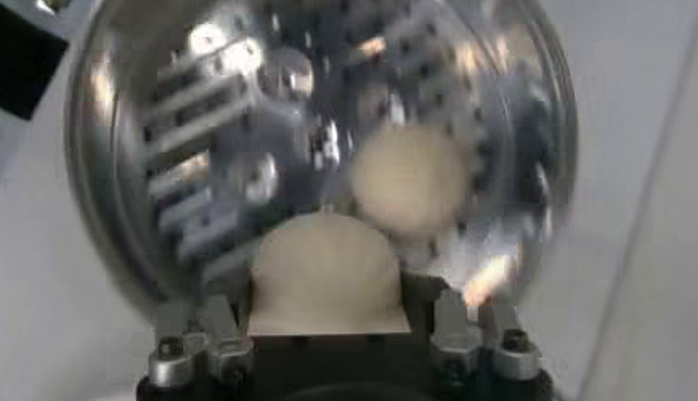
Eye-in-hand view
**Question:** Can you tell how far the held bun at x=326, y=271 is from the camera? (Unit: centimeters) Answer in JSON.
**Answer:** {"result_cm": 22.9}

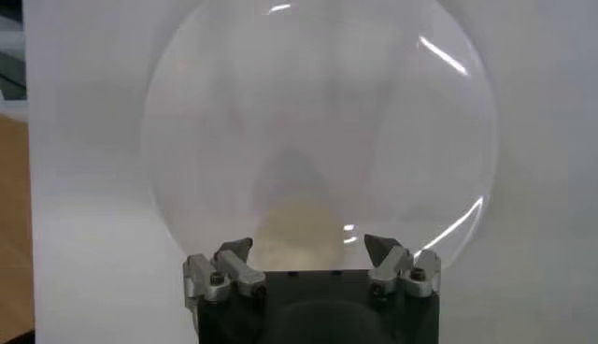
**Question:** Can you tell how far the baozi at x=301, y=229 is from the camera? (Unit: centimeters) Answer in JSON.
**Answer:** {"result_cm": 29.4}

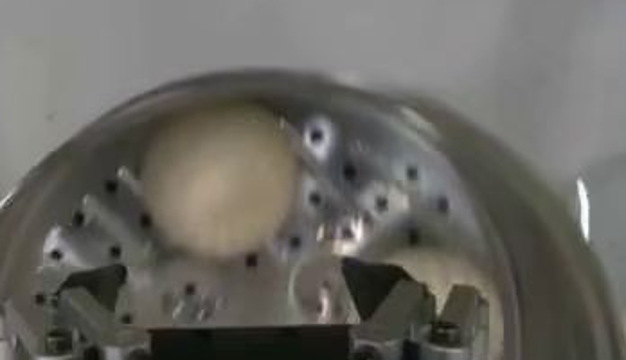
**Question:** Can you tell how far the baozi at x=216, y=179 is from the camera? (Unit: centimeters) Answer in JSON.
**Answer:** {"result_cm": 25.2}

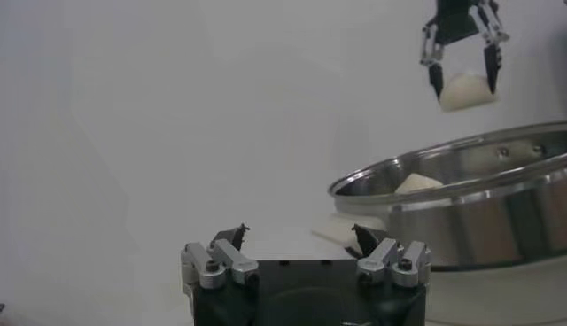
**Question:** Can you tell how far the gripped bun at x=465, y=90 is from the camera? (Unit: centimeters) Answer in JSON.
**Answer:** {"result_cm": 38.3}

